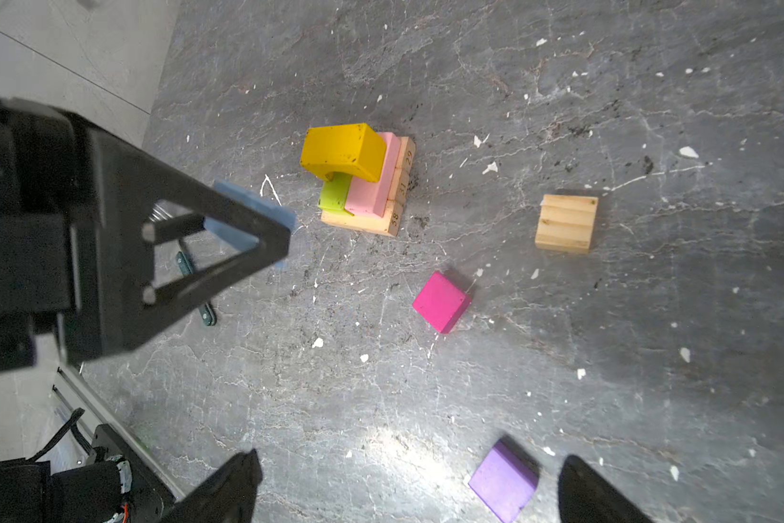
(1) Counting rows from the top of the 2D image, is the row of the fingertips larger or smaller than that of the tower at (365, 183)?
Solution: Larger
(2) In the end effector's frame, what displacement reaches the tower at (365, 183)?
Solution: Left 3.1 centimeters; up 4.3 centimeters; forward 19.4 centimeters
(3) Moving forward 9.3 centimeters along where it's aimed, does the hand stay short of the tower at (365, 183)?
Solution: Yes
